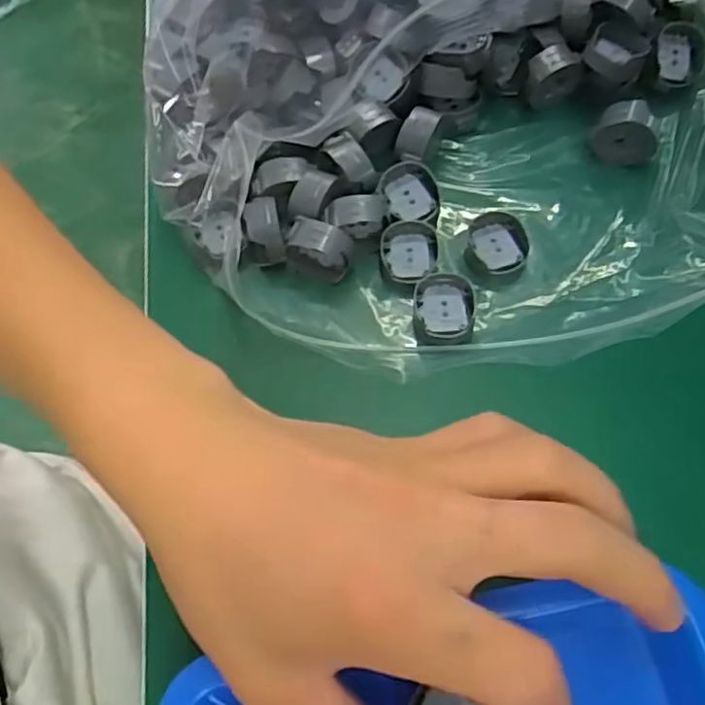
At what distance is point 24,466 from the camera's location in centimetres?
37.6

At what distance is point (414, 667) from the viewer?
0.170m

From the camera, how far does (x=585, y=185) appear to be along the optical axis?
30.9cm

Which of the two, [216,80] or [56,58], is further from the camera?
[56,58]

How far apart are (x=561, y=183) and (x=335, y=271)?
0.113 meters

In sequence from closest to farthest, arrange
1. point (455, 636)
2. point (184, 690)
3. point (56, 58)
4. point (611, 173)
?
point (455, 636)
point (184, 690)
point (611, 173)
point (56, 58)

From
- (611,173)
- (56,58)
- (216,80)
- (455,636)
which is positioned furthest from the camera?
(56,58)

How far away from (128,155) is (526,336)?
1166mm

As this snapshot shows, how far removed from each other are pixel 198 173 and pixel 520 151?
14.9 cm

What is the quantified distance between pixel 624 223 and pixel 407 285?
0.332ft

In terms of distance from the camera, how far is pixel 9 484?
368 millimetres

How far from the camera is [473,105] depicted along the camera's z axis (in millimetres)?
316

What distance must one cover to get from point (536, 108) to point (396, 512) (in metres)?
0.229

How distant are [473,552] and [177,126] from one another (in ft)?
0.710

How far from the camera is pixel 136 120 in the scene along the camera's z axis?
4.145 feet

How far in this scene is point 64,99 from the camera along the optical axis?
50.41 inches

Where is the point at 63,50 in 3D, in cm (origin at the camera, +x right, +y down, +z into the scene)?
(-57.7, -60.4, 134.4)

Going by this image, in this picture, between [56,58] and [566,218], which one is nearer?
[566,218]

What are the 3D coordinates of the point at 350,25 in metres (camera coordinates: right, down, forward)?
(-0.001, -0.152, 0.314)

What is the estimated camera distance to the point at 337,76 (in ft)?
1.024

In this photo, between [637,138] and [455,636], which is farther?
[637,138]

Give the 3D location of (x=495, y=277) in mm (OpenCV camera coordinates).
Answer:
(61, -32, 287)

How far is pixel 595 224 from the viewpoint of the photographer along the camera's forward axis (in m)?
0.298
